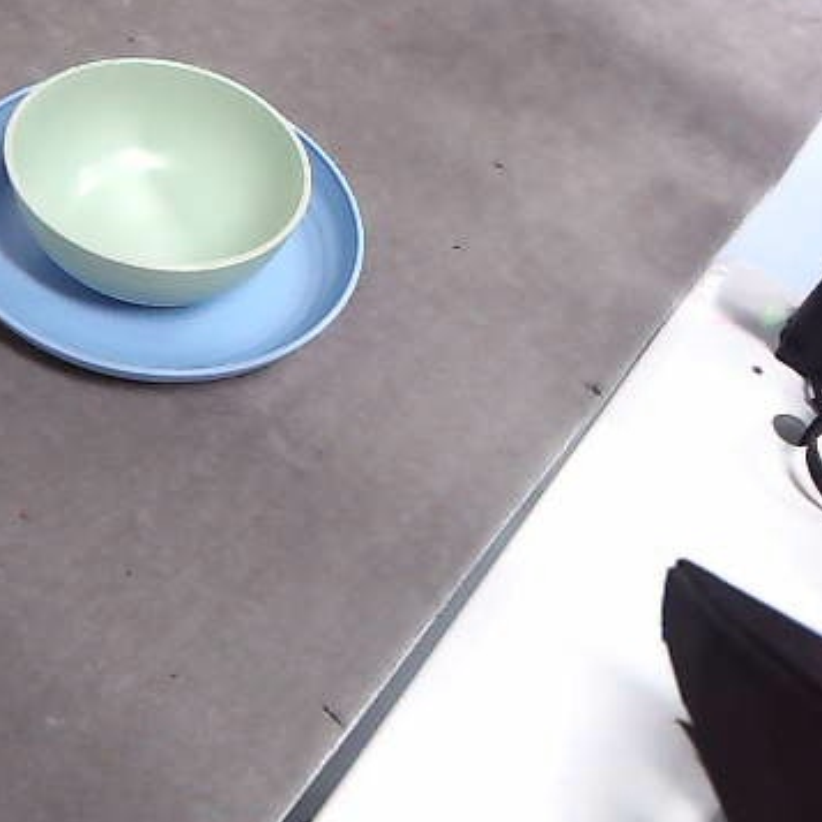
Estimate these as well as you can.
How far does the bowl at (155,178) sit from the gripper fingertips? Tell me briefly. About 427 millimetres from the bowl at (155,178).
